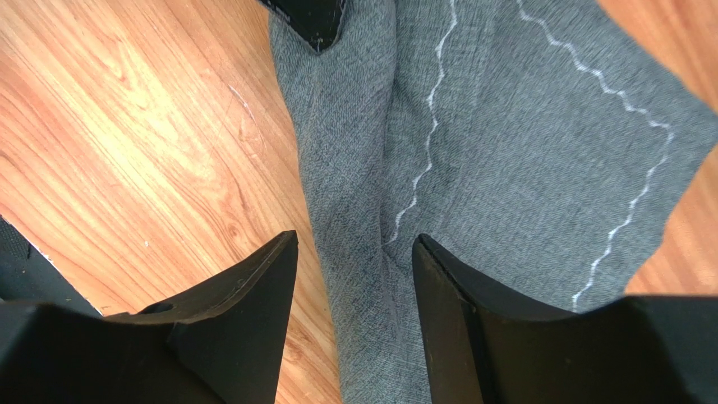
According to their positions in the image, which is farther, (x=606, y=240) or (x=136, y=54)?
(x=606, y=240)

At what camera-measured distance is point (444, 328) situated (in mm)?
95

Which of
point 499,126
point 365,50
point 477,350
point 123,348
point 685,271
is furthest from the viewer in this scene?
point 685,271

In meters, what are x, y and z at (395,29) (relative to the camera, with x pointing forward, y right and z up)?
(0.169, 0.019, 0.081)

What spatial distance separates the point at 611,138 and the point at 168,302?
0.824ft

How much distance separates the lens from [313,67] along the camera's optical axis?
16.8 cm

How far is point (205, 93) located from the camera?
176 millimetres

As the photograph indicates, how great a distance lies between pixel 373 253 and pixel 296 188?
0.177ft

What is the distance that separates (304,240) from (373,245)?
0.143ft

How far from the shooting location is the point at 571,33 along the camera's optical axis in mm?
208

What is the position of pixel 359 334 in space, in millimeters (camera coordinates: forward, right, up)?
(174, 3, -64)

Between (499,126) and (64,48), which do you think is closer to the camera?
(64,48)

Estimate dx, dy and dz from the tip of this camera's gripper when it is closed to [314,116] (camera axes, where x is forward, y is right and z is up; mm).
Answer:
(12, -17, 55)

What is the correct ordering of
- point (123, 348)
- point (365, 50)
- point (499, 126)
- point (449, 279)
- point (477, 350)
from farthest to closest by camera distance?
point (499, 126), point (365, 50), point (449, 279), point (477, 350), point (123, 348)

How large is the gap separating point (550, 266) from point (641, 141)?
0.10 metres

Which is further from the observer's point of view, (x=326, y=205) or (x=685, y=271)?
(x=685, y=271)

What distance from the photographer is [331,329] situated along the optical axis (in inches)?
7.78

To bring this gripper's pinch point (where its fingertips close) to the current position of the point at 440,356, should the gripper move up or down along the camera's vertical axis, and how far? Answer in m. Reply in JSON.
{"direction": "down", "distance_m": 0.026}

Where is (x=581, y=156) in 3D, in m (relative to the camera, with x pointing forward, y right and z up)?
(0.217, 0.138, 0.027)

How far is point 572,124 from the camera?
21.4 centimetres

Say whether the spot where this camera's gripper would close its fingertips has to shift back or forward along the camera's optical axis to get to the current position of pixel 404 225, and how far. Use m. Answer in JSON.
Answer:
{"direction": "forward", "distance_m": 0.047}

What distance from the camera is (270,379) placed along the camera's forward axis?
10.8cm

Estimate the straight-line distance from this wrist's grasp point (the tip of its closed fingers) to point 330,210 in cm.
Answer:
2.1

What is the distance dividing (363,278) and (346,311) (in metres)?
0.02

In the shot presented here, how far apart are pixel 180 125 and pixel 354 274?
110mm

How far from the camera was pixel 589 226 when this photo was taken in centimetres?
22.2

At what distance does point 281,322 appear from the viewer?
121 millimetres
